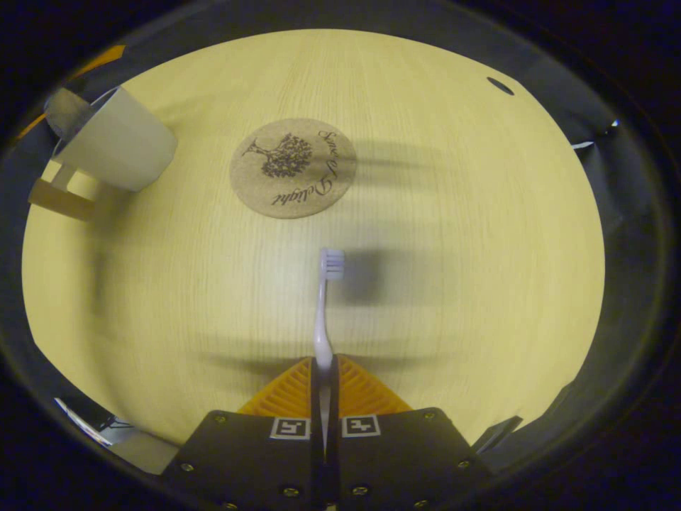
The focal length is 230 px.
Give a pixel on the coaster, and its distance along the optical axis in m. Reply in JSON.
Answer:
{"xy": [292, 168], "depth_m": 0.140}

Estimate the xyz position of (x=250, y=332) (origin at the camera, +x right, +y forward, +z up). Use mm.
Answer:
(-55, 130, -53)

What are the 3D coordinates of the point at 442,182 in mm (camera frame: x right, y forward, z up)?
(73, 149, 60)

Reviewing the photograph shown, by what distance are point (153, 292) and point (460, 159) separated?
0.256 meters

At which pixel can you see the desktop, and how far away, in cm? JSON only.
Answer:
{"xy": [470, 284], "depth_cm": 14.4}

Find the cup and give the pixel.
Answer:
(116, 142)

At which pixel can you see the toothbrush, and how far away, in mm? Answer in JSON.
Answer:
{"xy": [323, 345], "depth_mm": 131}

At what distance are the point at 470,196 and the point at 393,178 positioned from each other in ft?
0.203

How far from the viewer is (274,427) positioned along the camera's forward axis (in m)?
0.057

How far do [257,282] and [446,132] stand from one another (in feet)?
0.644

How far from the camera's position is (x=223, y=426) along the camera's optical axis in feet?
0.169

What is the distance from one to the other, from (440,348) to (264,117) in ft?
0.751

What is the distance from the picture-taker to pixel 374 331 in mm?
136

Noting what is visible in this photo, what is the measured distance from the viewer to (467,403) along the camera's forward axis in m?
0.136

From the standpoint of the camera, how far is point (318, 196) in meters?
0.140

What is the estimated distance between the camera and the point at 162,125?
4.36 inches

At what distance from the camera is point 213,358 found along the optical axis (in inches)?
4.92

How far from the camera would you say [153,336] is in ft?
0.396
